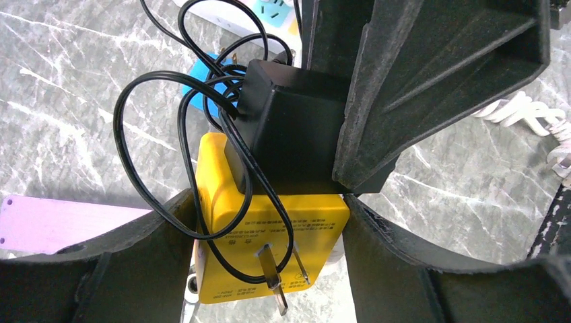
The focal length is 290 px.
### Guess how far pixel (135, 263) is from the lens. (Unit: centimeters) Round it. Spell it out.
Eight centimetres.

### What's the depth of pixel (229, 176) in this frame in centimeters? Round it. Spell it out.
Eleven centimetres.

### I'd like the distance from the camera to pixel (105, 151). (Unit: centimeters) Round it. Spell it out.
Thirty centimetres.

